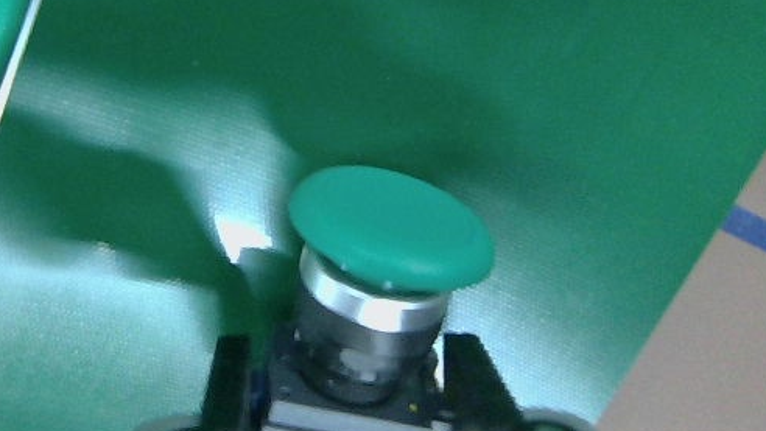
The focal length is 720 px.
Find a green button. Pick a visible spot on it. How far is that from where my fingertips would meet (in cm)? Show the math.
Where the fingertips would meet: pixel (346, 377), depth ≈ 16.0 cm
Green button: pixel (394, 232), depth ≈ 13.0 cm
Forward = object depth - fingertip depth = 13.0 - 16.0 = -3.0 cm
Right of the fingertips ≈ 0.6 cm
Down from the fingertips ≈ -3.7 cm
Distance = √(forward² + right² + down²) = √((-3.0)² + 0.6² + (-3.7)²) = 4.8 cm
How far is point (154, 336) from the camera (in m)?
0.152
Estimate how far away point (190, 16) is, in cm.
13.3
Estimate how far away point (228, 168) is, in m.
0.143
